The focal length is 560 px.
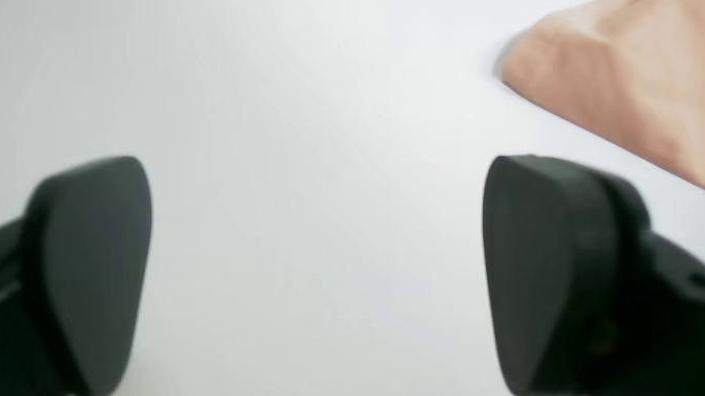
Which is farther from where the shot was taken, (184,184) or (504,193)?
(184,184)

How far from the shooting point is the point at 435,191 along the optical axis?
0.261 m

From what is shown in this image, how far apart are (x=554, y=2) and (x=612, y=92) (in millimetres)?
87

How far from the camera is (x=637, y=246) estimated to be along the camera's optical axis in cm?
7.5

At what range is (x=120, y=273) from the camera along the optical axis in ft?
0.312

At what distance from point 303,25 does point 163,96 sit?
9.4 centimetres

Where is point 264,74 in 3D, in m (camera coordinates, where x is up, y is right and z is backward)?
(0.070, -0.051, -0.325)

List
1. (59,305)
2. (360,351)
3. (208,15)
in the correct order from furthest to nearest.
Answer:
(208,15)
(360,351)
(59,305)

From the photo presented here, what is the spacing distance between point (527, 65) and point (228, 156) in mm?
156

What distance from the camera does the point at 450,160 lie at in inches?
10.63

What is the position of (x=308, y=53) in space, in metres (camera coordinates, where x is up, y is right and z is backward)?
(0.083, -0.026, -0.329)

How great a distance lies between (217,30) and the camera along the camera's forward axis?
35.5 cm

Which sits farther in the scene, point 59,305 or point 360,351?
point 360,351

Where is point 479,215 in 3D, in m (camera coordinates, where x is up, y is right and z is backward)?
(-0.008, 0.056, -0.250)

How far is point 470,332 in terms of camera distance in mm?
220

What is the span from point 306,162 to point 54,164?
5.70 inches

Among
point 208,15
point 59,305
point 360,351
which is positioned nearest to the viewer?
point 59,305

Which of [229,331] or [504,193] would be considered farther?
[229,331]

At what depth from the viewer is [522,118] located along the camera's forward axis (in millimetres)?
278

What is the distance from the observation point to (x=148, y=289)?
253 mm

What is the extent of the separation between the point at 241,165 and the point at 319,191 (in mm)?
47

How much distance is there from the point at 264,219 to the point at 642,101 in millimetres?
177

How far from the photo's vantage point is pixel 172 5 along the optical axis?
378 mm
